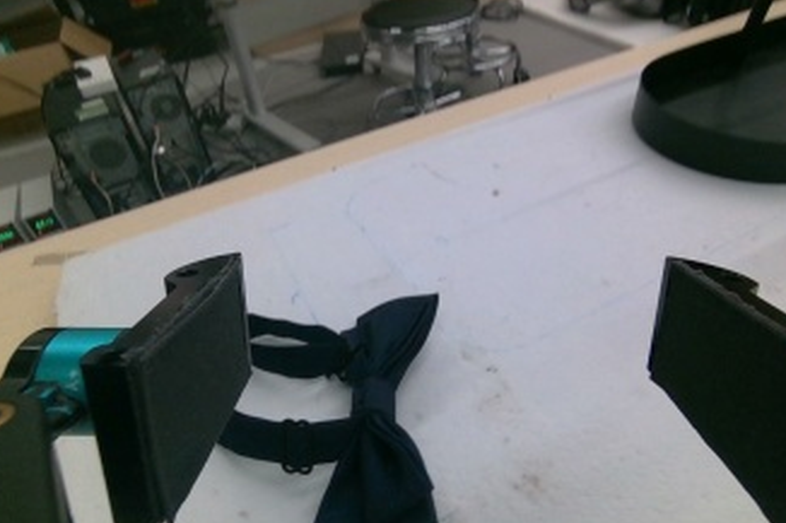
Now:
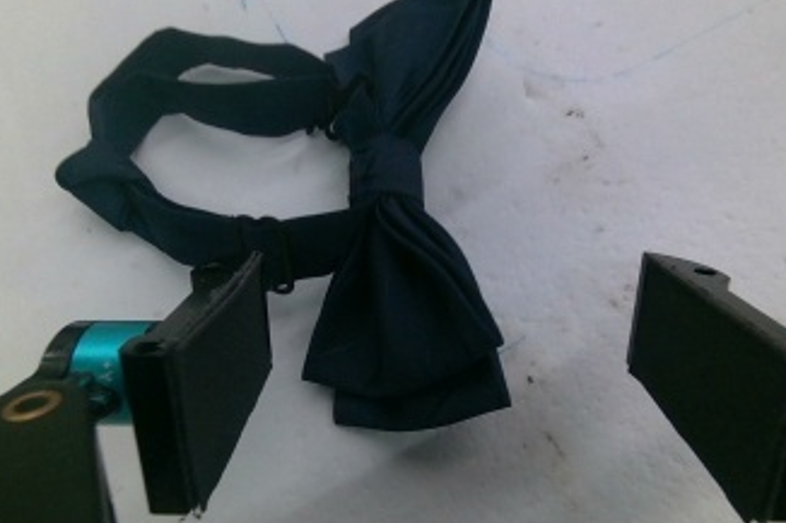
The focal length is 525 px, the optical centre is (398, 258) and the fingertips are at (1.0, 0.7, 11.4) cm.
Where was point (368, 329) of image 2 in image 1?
[357, 498]
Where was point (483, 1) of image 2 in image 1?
[432, 305]
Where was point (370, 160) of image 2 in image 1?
[364, 391]
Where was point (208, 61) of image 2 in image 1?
[269, 332]
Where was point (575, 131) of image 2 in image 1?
[491, 380]
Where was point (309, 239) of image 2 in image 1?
[325, 437]
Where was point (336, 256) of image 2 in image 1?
[340, 449]
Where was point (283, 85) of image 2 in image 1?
[314, 348]
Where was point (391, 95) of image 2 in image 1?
[379, 355]
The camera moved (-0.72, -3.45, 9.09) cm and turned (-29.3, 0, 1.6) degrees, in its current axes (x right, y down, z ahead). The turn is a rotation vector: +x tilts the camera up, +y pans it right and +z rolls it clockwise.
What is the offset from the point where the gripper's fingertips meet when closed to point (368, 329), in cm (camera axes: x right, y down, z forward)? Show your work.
In image 1: (357, 498)
Lens distortion: small
Corrected for the turn = (357, 498) rotated by (29.3, 0, -1.6) degrees = (363, 216)
Parallax in y = 216 - 329 = -113 px
Pixels from centre = 216 - 258 = -42 px
Depth = (focal length * move down - pixels from centre * move ahead) / parallax = (525 * (-3.45) - (-42) * 9.09) / (-113) = (-1811.25 - (-381.78)) / (-113) = -1429.47 / (-113) = 12.7 cm
Right of the camera = (x - centre x) * depth / focal length = (368 - 398) * 12.7 / 525 = -0.7 cm
Down from the camera = (y - centre y) * depth / focal length = (329 - 258) * 12.7 / 525 = 1.7 cm
Offset = (right, down, depth) - fingertips = (-0.7, 1.7, 12.7) - (1.0, 0.7, 11.4) = (-1.7, 1.0, 1.3) cm
Is that point where the fingertips would close? maybe
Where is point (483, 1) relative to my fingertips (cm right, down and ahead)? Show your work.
In image 1: (432, 305)
Lens distortion: small
Corrected for the turn = (432, 305) rotated by (29.3, 0, -1.6) degrees = (432, 21)
Parallax in x = 432 - 483 = -51 px
Pixels from centre = 432 - 398 = 34 px
Depth = (focal length * move right - pixels from centre * move ahead) / parallax = (525 * (-0.72) - 34 * 9.09) / (-51) = (-378 - 309.06) / (-51) = -687.06 / (-51) = 13.5 cm
Right of the camera = (x - centre x) * depth / focal length = (483 - 398) * 13.5 / 525 = 2.2 cm
Down from the camera = (y - centre y) * depth / focal length = (1 - 258) * 13.5 / 525 = -6.6 cm
Offset = (right, down, depth) - fingertips = (2.2, -6.6, 13.5) - (1.0, 0.7, 11.4) = (1.2, -7.3, 2.1) cm
Is that point where the fingertips would close? no
